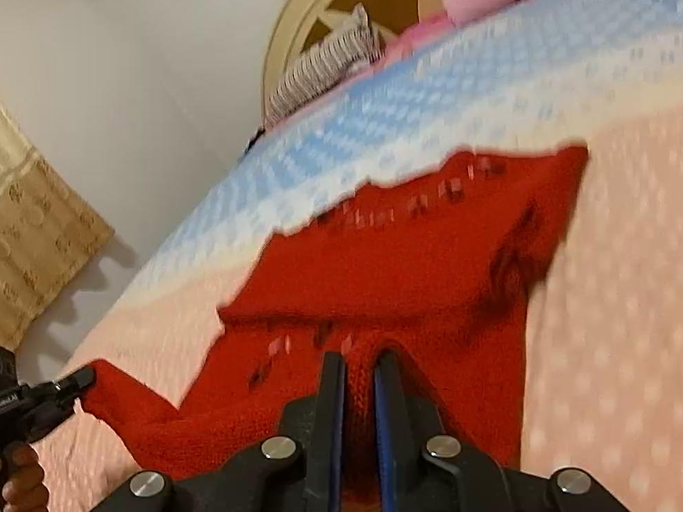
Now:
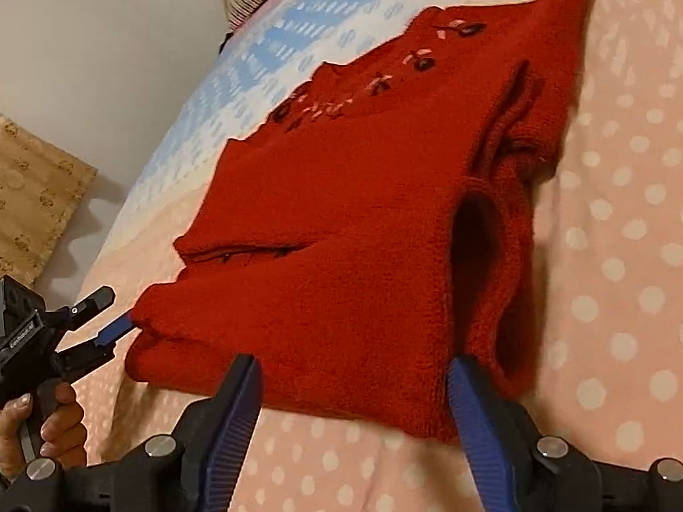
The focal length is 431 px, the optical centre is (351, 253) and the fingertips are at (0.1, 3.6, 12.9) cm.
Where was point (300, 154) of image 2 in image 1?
[344, 254]
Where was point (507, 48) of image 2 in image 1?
[522, 191]
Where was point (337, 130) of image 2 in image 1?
[378, 240]
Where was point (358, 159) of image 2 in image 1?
[399, 261]
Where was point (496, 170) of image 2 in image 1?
[504, 279]
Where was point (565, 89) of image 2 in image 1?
[559, 225]
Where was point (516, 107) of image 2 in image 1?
[521, 238]
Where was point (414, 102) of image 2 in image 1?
[445, 225]
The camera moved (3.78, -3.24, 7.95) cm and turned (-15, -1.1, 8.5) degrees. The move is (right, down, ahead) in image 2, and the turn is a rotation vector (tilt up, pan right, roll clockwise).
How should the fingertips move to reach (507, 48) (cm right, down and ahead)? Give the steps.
In image 1: (522, 191)
Lens distortion: too large to triangulate
Estimated depth ≈ 23.3 cm
Right of the camera ≈ 9.7 cm
Down from the camera ≈ -12.7 cm
From the fingertips = (right, down, depth) - fingertips = (9.7, -12.7, 23.3) - (0.1, 3.6, 12.9) = (9.6, -16.3, 10.4) cm
Between the fingers? no
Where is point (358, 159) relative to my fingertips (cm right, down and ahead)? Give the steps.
In image 1: (399, 261)
Lens distortion: small
Corrected for the turn = (399, 261) rotated by (15, 1.1, -8.5) degrees = (401, 138)
Parallax in x = 401 - 358 = 43 px
Pixels from centre = 401 - 351 = 50 px
Depth = (focal length × move right - pixels from centre × move ahead) / parallax = (431 × 3.78 - 50 × 7.95) / 43 = (1629.18 - 397.5) / 43 = 1231.68 / 43 = 28.6 cm
Right of the camera ≈ 0.4 cm
Down from the camera ≈ -6.4 cm
From the fingertips = (right, down, depth) - fingertips = (0.4, -6.4, 28.6) - (0.1, 3.6, 12.9) = (0.3, -10.0, 15.7) cm
Between the fingers? no
